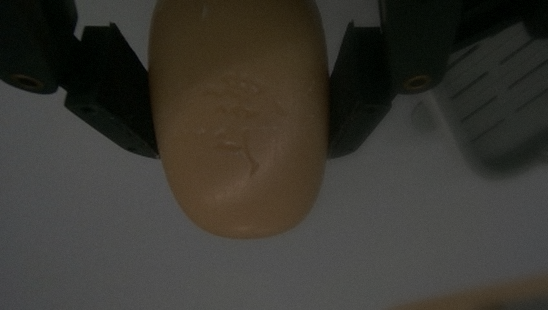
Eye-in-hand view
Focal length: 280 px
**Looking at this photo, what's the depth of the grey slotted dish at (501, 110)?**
It's 0.156 m away.

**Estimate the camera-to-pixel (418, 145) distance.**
The camera is 0.211 m from pixel (418, 145).

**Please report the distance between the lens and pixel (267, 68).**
0.074 m.

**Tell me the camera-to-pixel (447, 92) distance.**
It's roughly 0.145 m from the lens.

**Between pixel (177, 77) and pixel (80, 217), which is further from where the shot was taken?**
Pixel (80, 217).

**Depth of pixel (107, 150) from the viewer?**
It's 0.229 m away.

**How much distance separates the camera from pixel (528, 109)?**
0.157 m.

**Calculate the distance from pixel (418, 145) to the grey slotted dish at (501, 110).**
Straight line: 0.061 m.

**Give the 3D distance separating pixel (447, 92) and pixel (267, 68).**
The distance is about 0.117 m.

